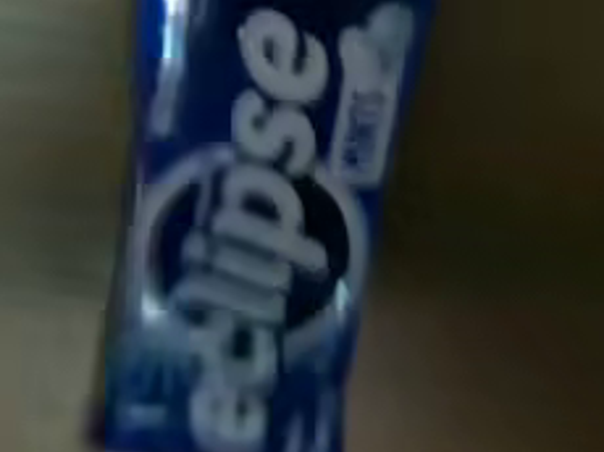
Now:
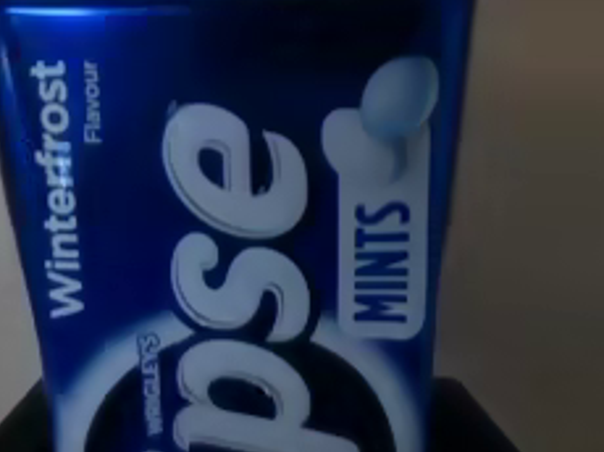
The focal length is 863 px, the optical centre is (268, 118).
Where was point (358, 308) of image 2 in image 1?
moved
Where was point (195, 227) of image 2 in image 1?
moved
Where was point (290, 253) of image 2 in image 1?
moved
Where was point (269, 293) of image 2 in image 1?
moved
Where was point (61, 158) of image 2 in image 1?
moved
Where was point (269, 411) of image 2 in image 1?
moved
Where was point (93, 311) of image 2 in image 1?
on the gripper
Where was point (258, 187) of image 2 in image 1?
moved
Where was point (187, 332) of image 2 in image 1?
moved
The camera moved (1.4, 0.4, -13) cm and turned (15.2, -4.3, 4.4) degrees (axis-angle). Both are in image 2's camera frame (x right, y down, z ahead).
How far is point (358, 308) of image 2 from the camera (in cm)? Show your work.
In image 1: it moved, so can't triangulate
Depth by eye ≈ 6.5 cm
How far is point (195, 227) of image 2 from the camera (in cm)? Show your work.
In image 1: it moved, so can't triangulate
Depth by eye ≈ 6.4 cm
